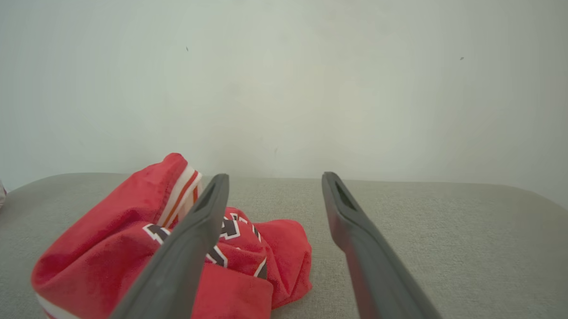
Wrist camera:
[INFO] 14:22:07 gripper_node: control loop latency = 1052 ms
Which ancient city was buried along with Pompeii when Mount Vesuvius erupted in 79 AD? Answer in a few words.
Herculaneum

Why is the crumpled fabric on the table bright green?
The crumpled fabric is actually red, with some white and black markings.

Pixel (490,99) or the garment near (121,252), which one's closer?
garment near (121,252)

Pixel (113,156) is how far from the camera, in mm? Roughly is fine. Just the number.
655

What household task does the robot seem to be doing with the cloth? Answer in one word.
Folding

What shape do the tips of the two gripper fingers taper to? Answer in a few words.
Narrow, blunt points

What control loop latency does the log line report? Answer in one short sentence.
The log line reports a control loop latency of 1052 ms.

